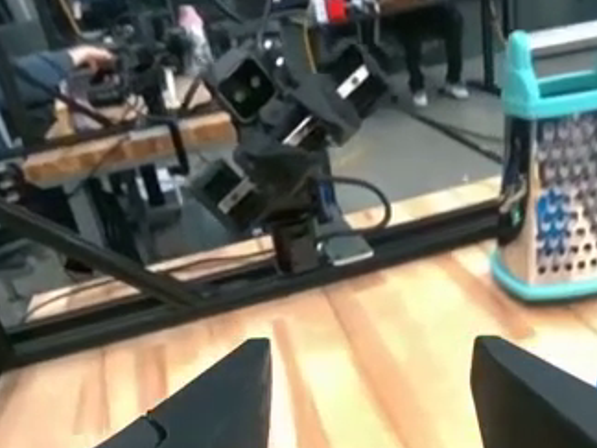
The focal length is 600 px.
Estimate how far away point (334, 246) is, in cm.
74.1
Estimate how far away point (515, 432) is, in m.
0.088
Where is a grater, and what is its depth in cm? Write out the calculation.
Pixel: (572, 236)
Opposite edges: (558, 30), (575, 297)
Size in pixels = sqrt((575 - 558)**2 + (297 - 30)**2) = 268 px
Actual size ~ 24.9 cm
Distance from the camera = focal length * actual size / size in pixels = 600 * 24.9 / 268 = 55.7 cm
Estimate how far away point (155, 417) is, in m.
0.076
